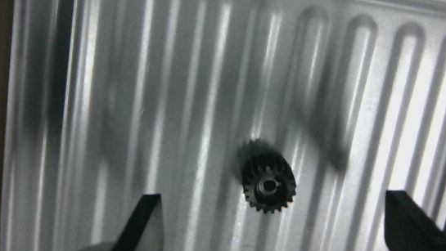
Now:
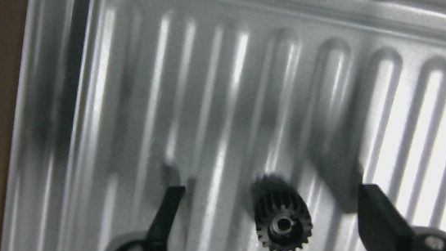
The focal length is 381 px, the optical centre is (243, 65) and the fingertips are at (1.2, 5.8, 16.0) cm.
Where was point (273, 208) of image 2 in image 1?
[259, 169]
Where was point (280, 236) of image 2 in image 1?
[266, 196]
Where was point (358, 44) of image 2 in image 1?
[336, 12]
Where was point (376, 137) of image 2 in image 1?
[354, 101]
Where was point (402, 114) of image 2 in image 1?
[378, 78]
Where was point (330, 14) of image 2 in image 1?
out of view
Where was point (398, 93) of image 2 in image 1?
[374, 59]
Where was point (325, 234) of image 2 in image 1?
[309, 195]
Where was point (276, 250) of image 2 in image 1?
[262, 210]
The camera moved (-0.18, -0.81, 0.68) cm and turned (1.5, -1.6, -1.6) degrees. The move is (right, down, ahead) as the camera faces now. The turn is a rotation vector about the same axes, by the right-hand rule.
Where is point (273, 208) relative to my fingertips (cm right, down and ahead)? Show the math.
In image 1: (259, 169)
Lens distortion: small
Without the rotation = (259, 169) rotated by (-1.5, 1.6, 1.6) degrees = (267, 181)
Disparity in y = 181 - 208 = -27 px
Pixels from centre = 181 - 65 = 116 px
Depth = (focal length * move down - pixels from centre * move ahead) / disparity = (381 * (-0.81) - 116 * 0.68) / (-27) = (-308.61 - 78.88) / (-27) = -387.49 / (-27) = 14.4 cm
Right of the camera = (x - centre x) * depth / focal length = (273 - 243) * 14.4 / 381 = 1.1 cm
Down from the camera = (y - centre y) * depth / focal length = (208 - 65) * 14.4 / 381 = 5.4 cm
Offset = (right, down, depth) - fingertips = (1.1, 5.4, 14.4) - (1.2, 5.8, 16.0) = (-0.1, -0.4, -1.6) cm
Would the fingertips close on that exact spot? yes
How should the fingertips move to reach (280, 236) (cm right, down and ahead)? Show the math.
In image 1: (266, 196)
Lens distortion: small
Without the rotation = (266, 196) rotated by (-1.5, 1.6, 1.6) degrees = (273, 208)
Disparity in y = 208 - 236 = -28 px
Pixels from centre = 208 - 65 = 143 px
Depth = (focal length * move down - pixels from centre * move ahead) / disparity = (381 * (-0.81) - 143 * 0.68) / (-28) = (-308.61 - 97.24) / (-28) = -405.85 / (-28) = 14.5 cm
Right of the camera = (x - centre x) * depth / focal length = (280 - 243) * 14.5 / 381 = 1.4 cm
Down from the camera = (y - centre y) * depth / focal length = (236 - 65) * 14.5 / 381 = 6.5 cm
Offset = (right, down, depth) - fingertips = (1.4, 6.5, 14.5) - (1.2, 5.8, 16.0) = (0.2, 0.7, -1.5) cm
Would the fingertips close on that exact spot? yes
